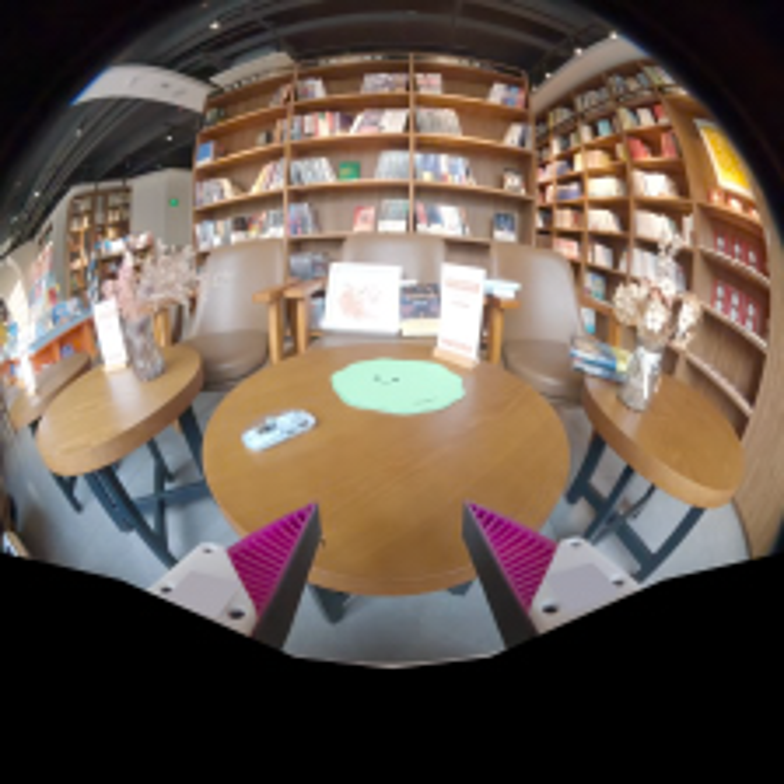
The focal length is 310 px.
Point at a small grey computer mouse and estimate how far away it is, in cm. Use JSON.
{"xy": [278, 428], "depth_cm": 41.9}
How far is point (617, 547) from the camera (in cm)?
68.9
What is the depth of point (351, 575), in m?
0.247
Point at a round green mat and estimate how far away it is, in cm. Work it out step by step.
Location: (397, 386)
Opposite edges: (330, 381), (463, 392)
Apparent span = sqrt((463 - 330)^2 + (392 - 381)^2) = 133 px
True span ≈ 25.5 cm
Distance = focal length * true span / apparent span = 310 * 25.5 / 133 = 59.4 cm
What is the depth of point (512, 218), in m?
1.889
